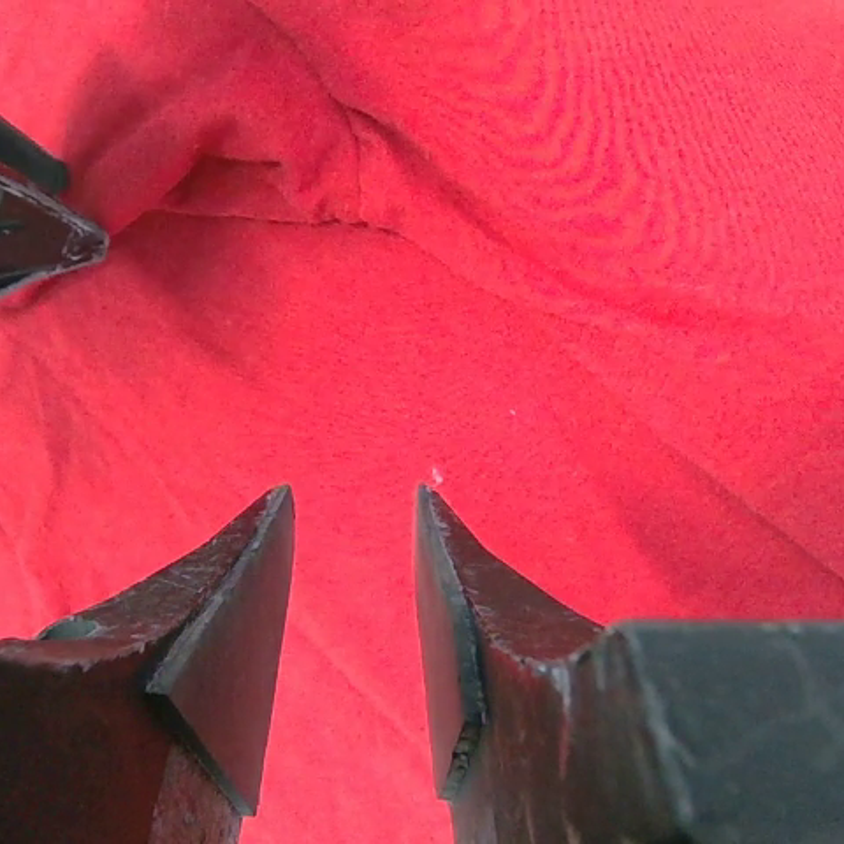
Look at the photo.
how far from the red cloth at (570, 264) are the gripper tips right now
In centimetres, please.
I'd put it at 10 cm.

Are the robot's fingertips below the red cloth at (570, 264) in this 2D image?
Yes.

